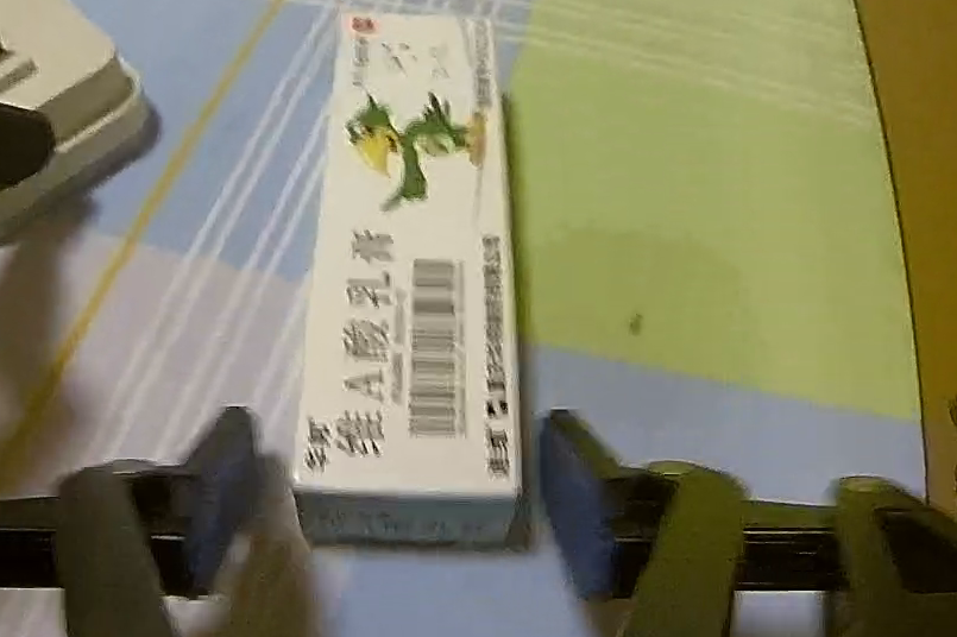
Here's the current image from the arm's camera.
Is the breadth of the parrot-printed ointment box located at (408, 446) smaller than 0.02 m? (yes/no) No
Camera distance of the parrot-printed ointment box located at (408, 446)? 0.150 m
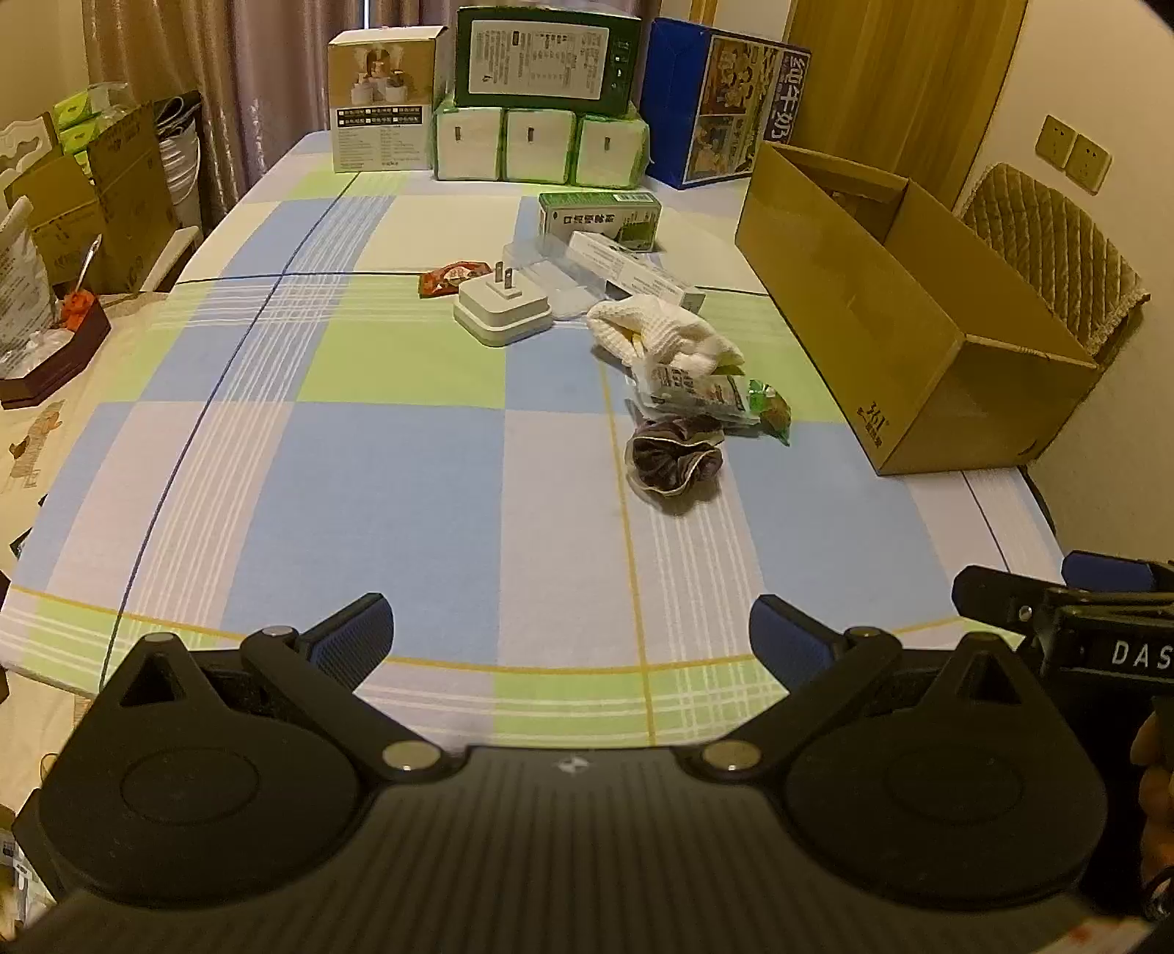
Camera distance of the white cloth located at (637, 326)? 0.382 m
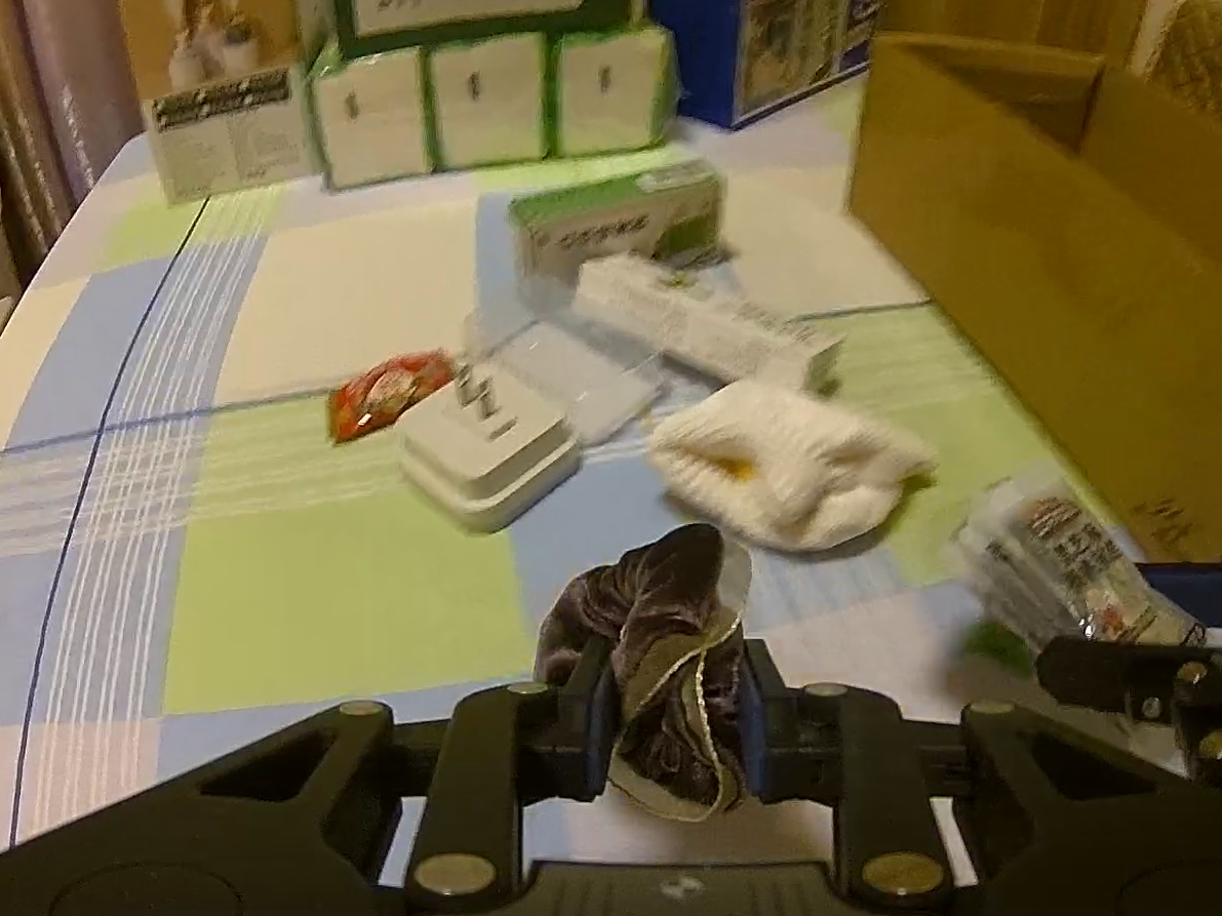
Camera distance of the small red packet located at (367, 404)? 0.339 m
